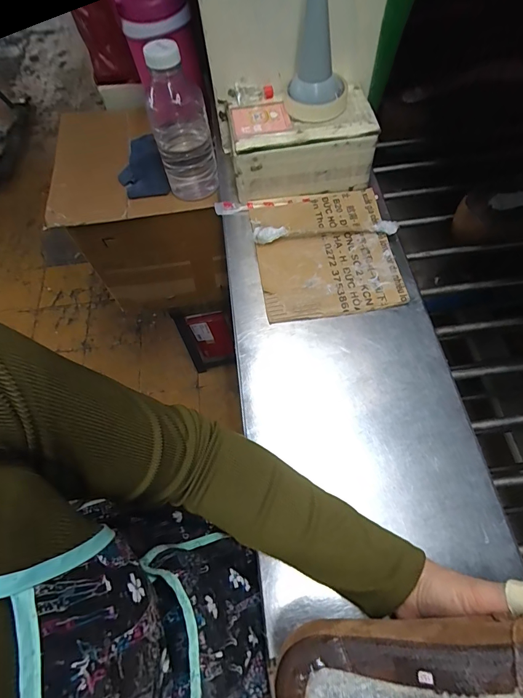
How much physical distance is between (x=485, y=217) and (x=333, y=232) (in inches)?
8.60

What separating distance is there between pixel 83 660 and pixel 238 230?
494mm

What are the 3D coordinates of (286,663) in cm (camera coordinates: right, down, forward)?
(1.6, 20.0, 24.0)

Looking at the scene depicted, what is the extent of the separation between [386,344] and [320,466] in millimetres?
163

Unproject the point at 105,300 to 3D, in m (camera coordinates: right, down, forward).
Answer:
(-0.619, -0.192, 1.499)

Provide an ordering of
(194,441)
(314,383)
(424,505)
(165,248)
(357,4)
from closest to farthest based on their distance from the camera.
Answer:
(194,441)
(424,505)
(314,383)
(357,4)
(165,248)

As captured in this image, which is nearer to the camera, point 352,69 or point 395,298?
point 395,298

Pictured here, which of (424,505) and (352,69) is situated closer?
(424,505)

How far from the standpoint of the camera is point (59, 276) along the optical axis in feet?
5.03

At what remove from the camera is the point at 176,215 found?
0.69 meters

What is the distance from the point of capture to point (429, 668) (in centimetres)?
21.5

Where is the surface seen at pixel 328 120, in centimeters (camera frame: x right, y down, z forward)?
(8.9, -30.3, 50.2)

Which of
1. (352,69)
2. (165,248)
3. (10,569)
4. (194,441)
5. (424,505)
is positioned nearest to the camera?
(10,569)

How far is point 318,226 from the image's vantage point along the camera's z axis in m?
0.52

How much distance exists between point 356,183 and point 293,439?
0.38 meters

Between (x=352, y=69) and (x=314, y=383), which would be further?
(x=352, y=69)

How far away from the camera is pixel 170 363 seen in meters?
1.43

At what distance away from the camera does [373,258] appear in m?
0.49

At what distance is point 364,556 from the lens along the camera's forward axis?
0.30m

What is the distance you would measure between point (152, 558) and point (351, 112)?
581mm

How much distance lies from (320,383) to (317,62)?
41.9 cm

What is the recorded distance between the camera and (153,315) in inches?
55.84

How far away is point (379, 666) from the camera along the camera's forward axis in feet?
0.74
